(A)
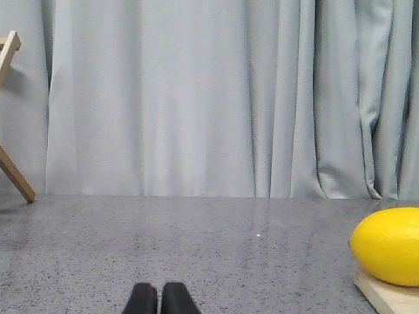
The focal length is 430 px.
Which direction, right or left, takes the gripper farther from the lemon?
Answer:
left
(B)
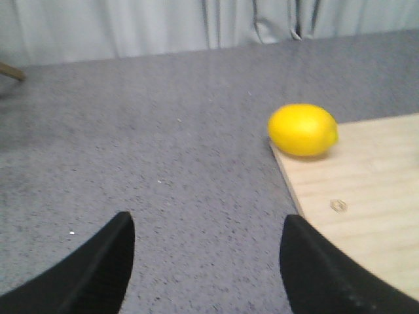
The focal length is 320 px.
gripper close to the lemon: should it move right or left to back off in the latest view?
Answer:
left
